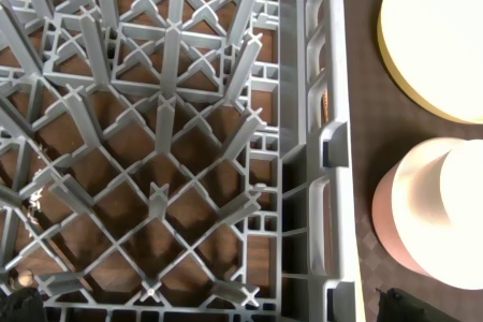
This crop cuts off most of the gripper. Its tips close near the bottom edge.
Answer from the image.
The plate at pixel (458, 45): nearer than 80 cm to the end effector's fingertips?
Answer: Yes.
